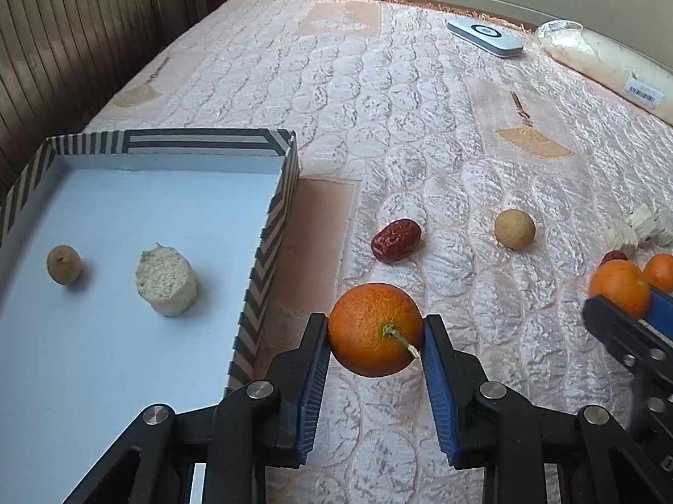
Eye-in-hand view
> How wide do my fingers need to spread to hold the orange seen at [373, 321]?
31mm
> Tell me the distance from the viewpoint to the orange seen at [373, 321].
105mm
